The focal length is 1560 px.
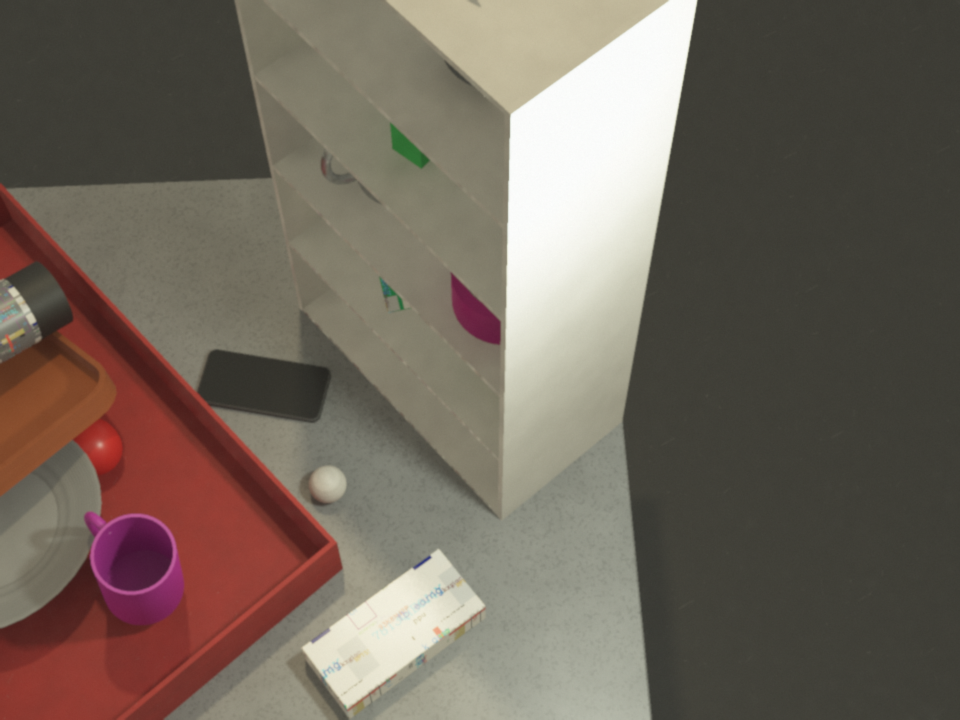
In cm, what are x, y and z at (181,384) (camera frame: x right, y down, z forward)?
(-31.7, 2.6, 165.8)

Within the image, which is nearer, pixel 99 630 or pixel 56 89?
pixel 99 630

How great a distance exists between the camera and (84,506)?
1.596 meters

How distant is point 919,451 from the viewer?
8.558 ft

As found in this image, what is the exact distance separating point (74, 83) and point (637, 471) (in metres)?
1.314

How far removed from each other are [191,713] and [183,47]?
1.766 m

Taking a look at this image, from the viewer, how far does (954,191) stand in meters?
2.854

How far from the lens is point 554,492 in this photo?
1673 mm

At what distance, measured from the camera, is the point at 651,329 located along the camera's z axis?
8.924 ft

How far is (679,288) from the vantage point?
2759mm

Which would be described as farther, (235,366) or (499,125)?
(235,366)

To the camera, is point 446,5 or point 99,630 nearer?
point 446,5

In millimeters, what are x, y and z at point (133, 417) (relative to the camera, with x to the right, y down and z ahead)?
(-381, 63, 1714)

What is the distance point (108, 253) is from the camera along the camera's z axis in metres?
1.817

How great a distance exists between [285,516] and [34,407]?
29.0 centimetres

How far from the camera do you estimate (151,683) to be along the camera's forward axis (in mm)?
1573

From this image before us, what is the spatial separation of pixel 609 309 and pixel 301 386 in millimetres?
438
